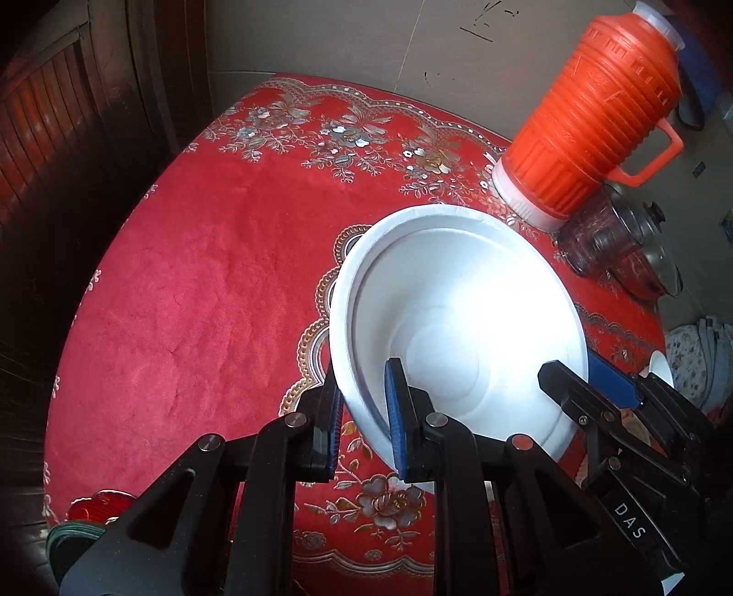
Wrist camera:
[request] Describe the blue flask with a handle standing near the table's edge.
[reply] The flask with a handle near the table's edge is orange-red, not blue.
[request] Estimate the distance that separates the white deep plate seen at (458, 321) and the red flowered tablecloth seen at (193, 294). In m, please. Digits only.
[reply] 0.191
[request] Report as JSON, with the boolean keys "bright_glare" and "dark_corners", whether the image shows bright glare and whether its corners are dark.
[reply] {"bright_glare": true, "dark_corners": true}
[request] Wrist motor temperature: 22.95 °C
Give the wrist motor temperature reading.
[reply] The wrist motor temperature is 22.95 °C.
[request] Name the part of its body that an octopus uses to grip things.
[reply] An octopus grips things with the suckers on its arms.
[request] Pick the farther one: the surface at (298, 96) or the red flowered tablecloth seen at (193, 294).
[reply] surface at (298, 96)
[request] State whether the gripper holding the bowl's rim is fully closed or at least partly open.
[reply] The gripper is at least partly open, with a gap between its fingers.
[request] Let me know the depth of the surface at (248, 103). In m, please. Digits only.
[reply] 0.300
